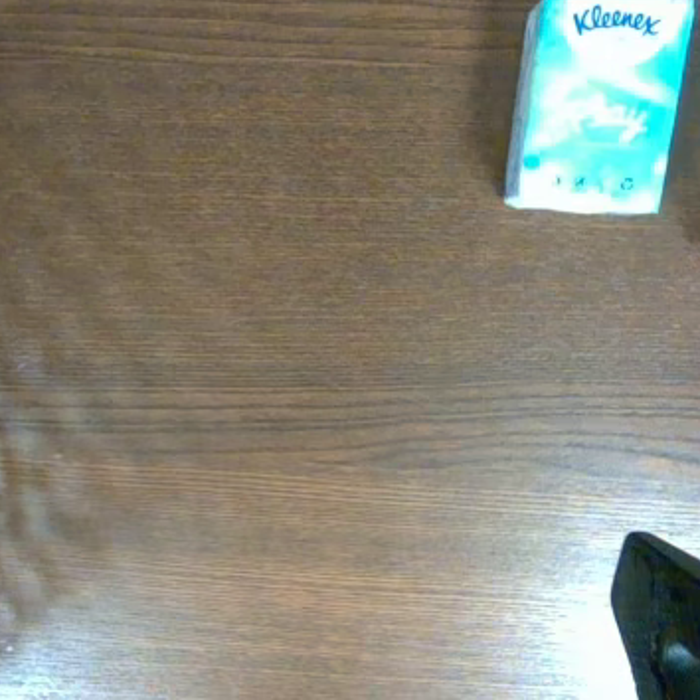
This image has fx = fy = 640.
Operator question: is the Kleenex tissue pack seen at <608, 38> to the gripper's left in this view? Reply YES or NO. NO
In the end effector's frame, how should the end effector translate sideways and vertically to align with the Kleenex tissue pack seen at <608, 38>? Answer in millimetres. right by 108 mm, up by 71 mm
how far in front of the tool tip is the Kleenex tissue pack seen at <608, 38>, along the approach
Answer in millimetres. roughly 180 mm
